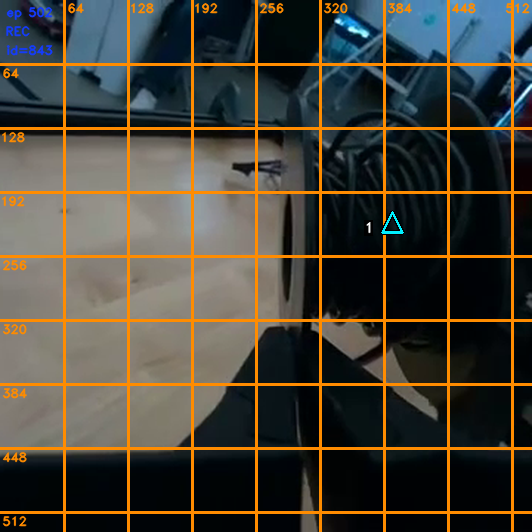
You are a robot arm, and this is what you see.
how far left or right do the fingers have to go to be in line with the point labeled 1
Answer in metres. right by 0.021 m
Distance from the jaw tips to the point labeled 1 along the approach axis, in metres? 0.008 m
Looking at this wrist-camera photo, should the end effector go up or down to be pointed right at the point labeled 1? up
